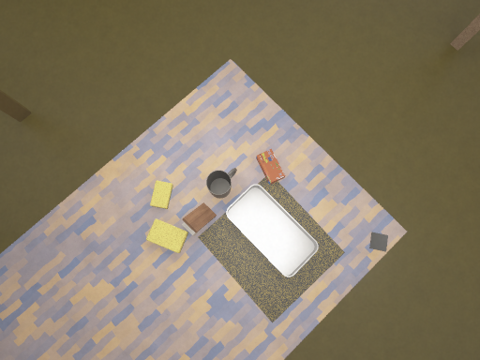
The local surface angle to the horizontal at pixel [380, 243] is 0 deg.
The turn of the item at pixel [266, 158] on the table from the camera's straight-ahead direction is 27 deg.
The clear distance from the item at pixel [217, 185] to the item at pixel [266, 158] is 84 millimeters.
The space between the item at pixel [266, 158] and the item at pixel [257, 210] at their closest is 32 millimeters.
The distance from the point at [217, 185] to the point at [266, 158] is 190 millimeters.
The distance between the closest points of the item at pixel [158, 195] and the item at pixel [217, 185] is 124 millimeters.
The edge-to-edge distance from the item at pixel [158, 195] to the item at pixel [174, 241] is 40 millimeters.
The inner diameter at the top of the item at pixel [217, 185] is 76 millimeters.
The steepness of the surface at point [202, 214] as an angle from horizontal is 41 deg.
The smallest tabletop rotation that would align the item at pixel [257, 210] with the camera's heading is 45 deg.
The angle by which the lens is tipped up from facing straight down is 12 deg.
